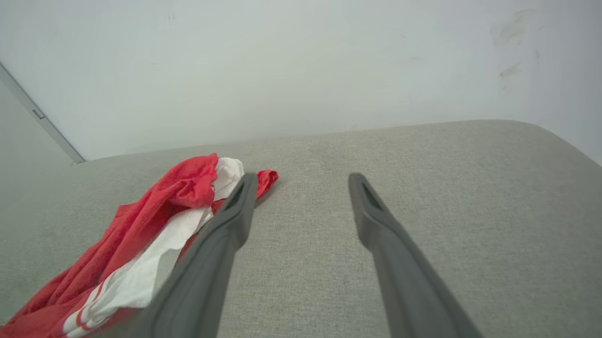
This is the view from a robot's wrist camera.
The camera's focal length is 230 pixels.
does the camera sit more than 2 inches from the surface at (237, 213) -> yes
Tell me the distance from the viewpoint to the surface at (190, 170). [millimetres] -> 284 millimetres
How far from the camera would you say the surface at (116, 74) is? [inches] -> 25 inches
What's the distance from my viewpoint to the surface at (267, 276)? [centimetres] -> 23 centimetres
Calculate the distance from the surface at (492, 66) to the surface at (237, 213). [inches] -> 26 inches
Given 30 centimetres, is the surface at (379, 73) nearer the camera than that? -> no
